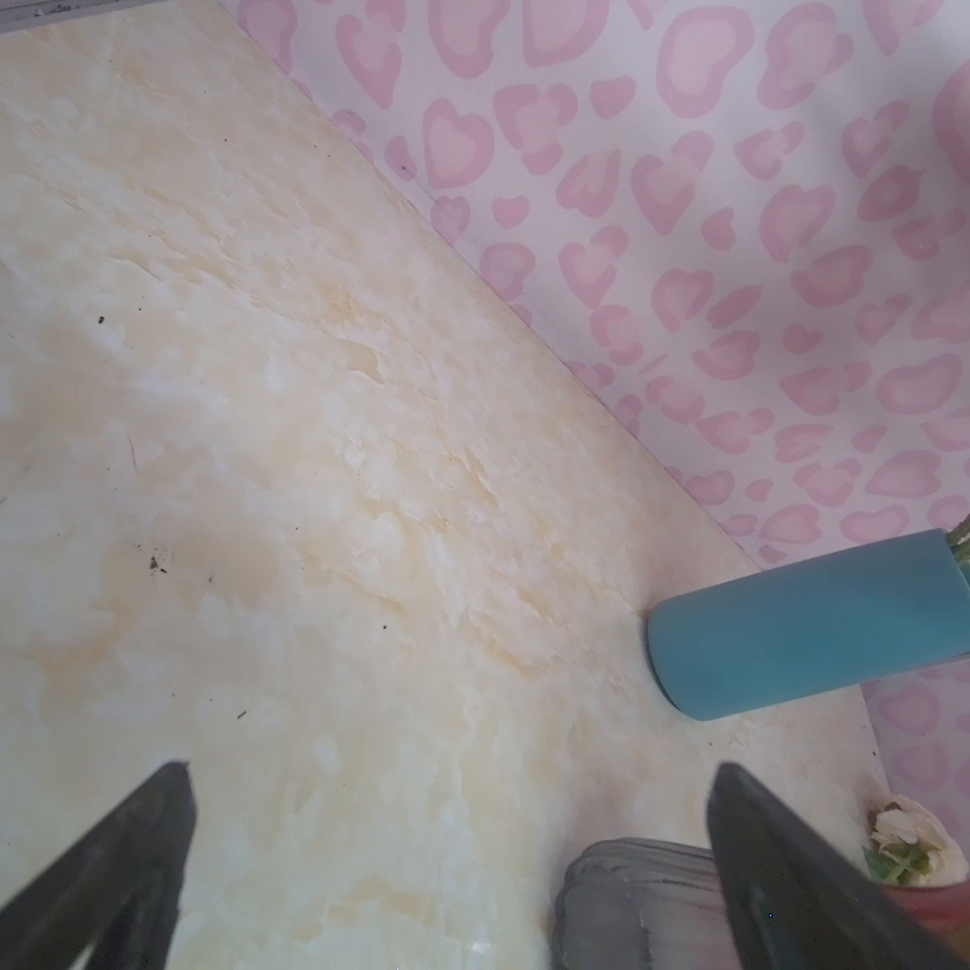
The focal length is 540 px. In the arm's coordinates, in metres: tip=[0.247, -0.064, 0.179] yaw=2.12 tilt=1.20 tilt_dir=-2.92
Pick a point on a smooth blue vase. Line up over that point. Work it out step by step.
Smooth blue vase: pixel (872, 611)
Where the gripper would land: (142, 852)
Gap right in the picture: about 0.369 m
Gap up in the picture: about 0.128 m
Picture right, in the arm's axes = (cos(yaw), sin(yaw)) = (cos(2.12), sin(2.12)) = (-0.522, 0.853)
Picture up, in the arm's axes = (-sin(yaw), cos(yaw)) = (-0.853, -0.522)
Move = gap right * picture right + gap up * picture up = 0.369 * (-0.522, 0.853) + 0.128 * (-0.853, -0.522) = (-0.302, 0.248) m
Target = tip + move = (0.247, -0.064) + (-0.302, 0.248) = (-0.055, 0.184) m
Distance to move = sqrt((-0.302)^2 + 0.248^2) = 0.391 m
Already lined up (within 0.02 m)? 0.391 >= 0.02, so no
